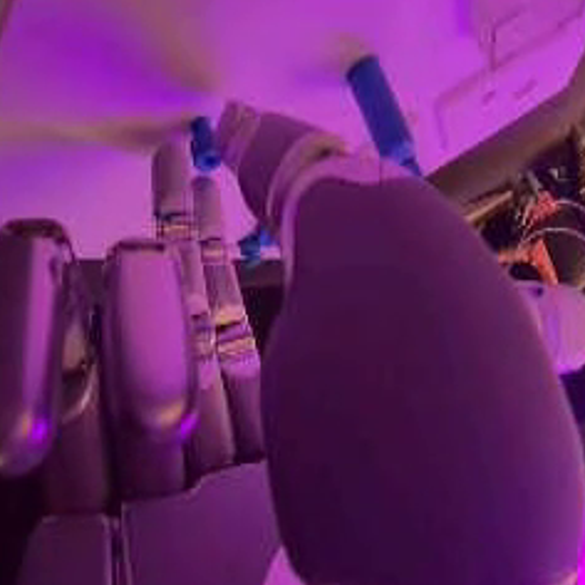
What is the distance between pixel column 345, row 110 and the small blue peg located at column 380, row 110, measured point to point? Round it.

2 in

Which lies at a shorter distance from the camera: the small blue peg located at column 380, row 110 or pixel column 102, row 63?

pixel column 102, row 63

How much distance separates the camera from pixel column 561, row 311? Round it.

15 in

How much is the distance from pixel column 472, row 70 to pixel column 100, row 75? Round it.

8 in

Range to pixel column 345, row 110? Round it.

7 in

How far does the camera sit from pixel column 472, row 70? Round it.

7 in

